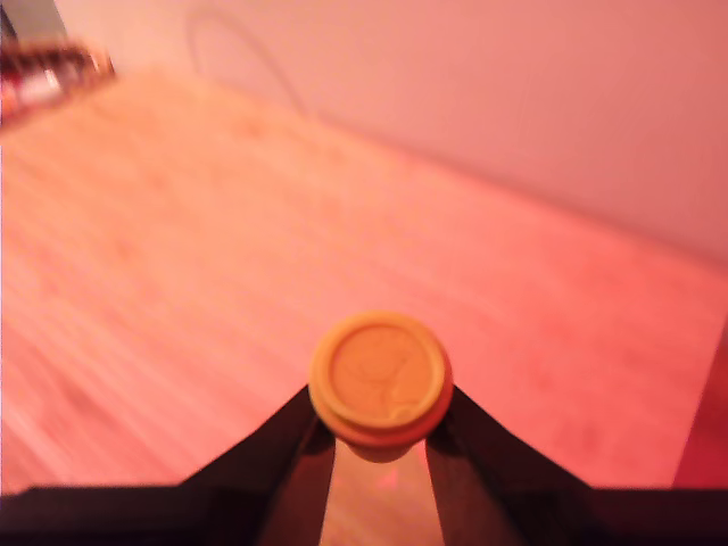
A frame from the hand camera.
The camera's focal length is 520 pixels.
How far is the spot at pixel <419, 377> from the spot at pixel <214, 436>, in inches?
My estimate is 5.5 in.
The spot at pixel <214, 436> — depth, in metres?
That's 0.214 m.
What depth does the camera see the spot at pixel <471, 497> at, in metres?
The depth is 0.088 m.
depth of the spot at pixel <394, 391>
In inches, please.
Maybe 4.0 in.
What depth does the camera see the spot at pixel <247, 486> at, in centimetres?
Somewhere near 7.8 cm.
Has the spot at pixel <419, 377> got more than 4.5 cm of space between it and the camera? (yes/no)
yes
